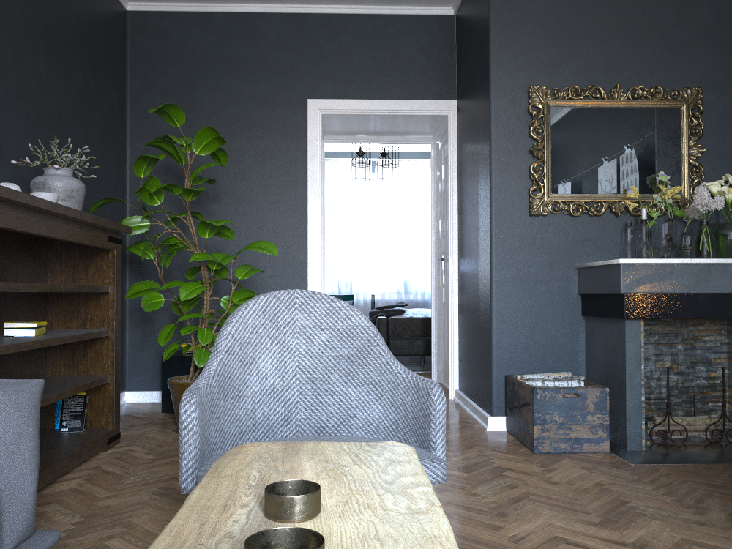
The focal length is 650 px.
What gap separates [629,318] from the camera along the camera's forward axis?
3250 millimetres

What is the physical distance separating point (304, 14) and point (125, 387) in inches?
123

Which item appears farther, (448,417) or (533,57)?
(448,417)

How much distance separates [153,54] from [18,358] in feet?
8.93

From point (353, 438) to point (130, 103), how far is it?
4.03 metres

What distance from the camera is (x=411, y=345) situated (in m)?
6.66

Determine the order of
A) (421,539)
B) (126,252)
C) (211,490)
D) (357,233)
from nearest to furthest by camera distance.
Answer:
(421,539) → (211,490) → (126,252) → (357,233)

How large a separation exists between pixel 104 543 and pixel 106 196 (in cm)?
295

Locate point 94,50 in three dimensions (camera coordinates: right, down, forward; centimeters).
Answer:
(-178, -147, 428)

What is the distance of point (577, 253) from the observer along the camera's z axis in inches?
151

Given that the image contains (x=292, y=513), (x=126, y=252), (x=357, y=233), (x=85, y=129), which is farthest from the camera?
(x=357, y=233)

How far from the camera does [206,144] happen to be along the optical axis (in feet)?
12.4

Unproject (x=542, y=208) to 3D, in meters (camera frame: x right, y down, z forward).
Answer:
(1.04, -0.38, 3.82)

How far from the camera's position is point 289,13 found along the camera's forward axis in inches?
196

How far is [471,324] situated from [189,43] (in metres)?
2.97

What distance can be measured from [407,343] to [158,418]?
3.05 metres

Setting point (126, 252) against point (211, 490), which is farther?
point (126, 252)

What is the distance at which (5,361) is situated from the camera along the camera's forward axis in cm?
304

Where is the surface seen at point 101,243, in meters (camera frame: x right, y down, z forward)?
(-1.32, -0.15, 3.24)

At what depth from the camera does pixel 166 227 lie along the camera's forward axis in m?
3.85

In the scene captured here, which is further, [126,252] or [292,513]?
[126,252]

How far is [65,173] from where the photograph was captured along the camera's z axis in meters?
3.11

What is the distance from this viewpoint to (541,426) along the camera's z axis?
10.5 ft
